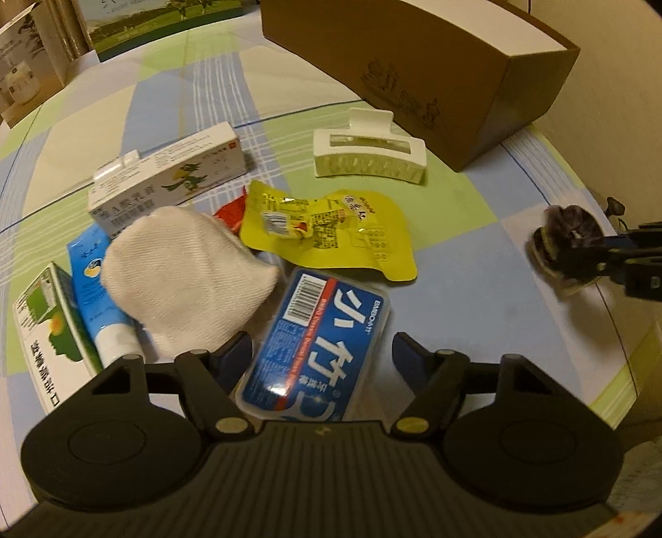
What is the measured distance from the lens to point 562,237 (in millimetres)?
167

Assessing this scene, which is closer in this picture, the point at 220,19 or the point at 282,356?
the point at 282,356

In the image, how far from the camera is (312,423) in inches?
2.41

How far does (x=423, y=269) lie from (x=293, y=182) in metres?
0.12

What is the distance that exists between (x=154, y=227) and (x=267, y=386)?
0.10 m

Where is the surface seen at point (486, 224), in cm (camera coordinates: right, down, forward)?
(13.1, -3.0, 22.1)

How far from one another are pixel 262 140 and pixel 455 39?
0.591 feet

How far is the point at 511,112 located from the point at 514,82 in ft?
0.17

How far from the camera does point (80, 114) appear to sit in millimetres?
281

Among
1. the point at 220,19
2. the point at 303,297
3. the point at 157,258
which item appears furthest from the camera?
the point at 220,19

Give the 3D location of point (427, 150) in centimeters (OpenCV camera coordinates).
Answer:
(9.3, -10.0, 25.3)

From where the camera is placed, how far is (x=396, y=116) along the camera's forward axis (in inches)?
10.23

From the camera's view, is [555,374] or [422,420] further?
[555,374]

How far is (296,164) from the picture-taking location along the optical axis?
9.53 inches

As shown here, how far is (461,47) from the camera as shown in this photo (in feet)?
0.51

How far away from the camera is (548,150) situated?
10.71 inches

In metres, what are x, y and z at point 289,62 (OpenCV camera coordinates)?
(-0.041, -0.241, 0.315)

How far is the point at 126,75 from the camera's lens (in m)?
0.32

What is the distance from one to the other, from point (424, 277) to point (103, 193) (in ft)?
0.78

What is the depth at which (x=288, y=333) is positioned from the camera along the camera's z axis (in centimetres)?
15.1

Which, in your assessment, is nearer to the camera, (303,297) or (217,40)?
(303,297)

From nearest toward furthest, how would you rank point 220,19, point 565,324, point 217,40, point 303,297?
1. point 303,297
2. point 565,324
3. point 217,40
4. point 220,19

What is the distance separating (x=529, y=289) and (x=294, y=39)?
0.36 metres
